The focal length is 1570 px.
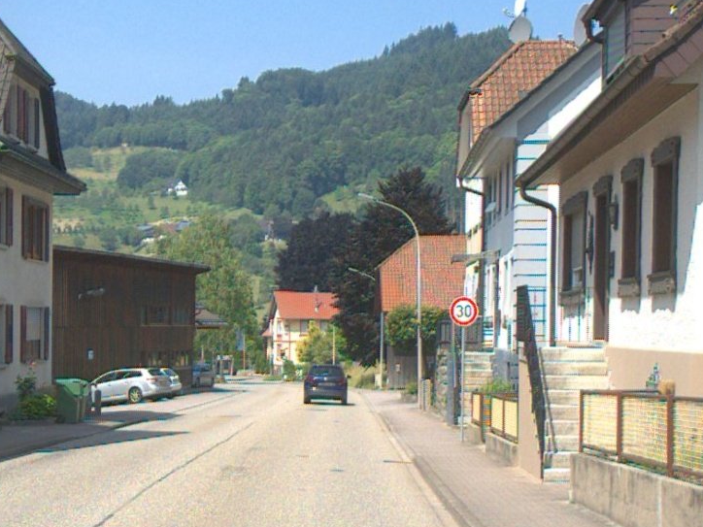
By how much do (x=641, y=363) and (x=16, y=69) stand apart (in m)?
25.1

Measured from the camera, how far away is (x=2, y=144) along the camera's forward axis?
3952 centimetres

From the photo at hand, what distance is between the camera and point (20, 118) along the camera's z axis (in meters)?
42.6

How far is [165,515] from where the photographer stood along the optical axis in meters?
15.9

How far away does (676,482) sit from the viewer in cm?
1314

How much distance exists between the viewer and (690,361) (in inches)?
673

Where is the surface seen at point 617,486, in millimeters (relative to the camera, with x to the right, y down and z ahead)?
(2569, 2075, 15504)

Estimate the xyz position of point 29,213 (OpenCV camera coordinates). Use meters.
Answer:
(-9.26, -1.40, 44.69)

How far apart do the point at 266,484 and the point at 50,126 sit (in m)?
27.5

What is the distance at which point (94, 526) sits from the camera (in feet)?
48.1

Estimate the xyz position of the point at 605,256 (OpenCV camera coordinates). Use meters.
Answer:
(3.74, -0.08, 23.83)

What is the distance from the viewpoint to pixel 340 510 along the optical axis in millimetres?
17505

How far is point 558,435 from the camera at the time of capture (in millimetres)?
21124

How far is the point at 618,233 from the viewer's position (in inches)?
878
